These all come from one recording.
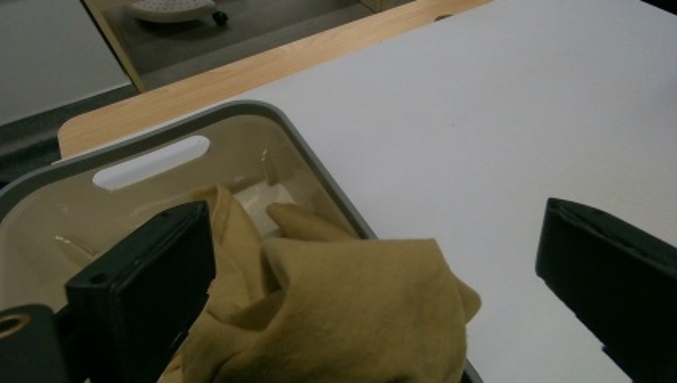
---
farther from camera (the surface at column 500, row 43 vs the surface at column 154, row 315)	surface at column 500, row 43
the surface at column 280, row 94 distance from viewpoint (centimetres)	40.3
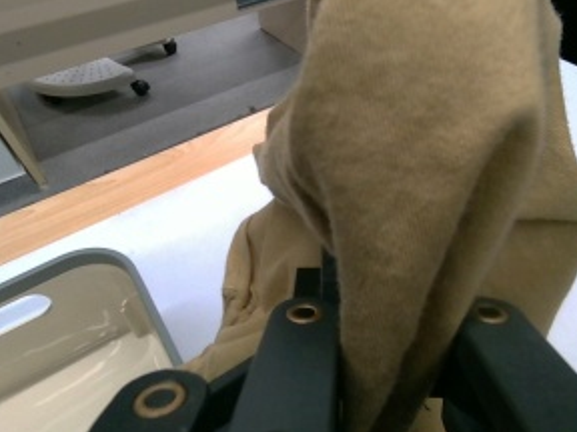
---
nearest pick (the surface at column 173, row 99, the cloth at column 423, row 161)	cloth at column 423, row 161
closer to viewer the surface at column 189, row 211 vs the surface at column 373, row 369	surface at column 373, row 369
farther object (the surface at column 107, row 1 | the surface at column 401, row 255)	surface at column 107, row 1
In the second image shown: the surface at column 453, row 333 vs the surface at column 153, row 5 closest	surface at column 453, row 333
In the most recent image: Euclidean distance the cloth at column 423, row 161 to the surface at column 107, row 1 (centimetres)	146.1
